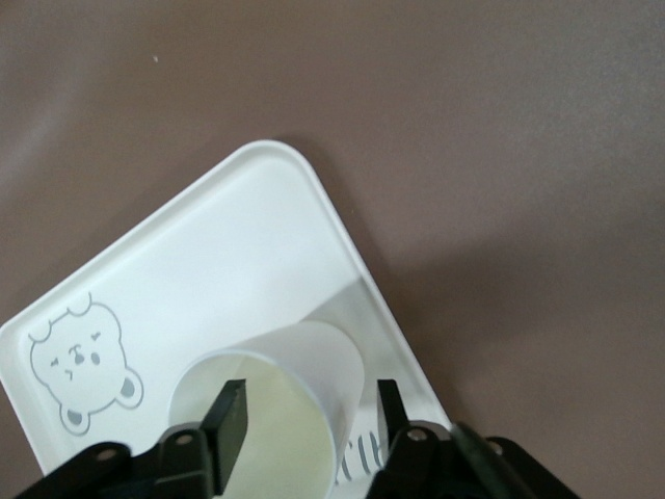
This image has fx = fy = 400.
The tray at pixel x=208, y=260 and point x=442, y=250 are fourteen centimetres apart.
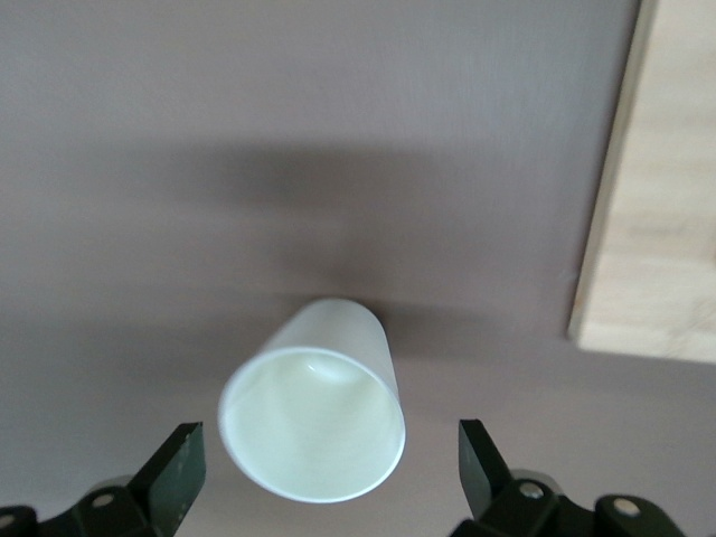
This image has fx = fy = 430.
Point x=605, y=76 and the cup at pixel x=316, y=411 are twenty-two centimetres apart.
